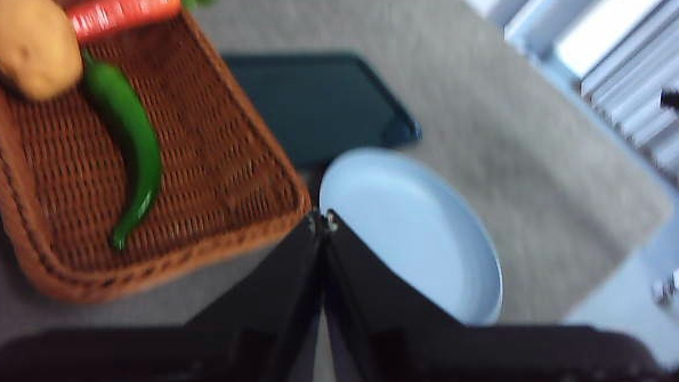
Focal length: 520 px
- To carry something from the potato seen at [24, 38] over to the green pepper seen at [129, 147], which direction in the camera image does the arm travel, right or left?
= right
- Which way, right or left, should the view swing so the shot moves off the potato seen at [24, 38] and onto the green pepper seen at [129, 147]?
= right
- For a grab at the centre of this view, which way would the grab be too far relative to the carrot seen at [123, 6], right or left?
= right
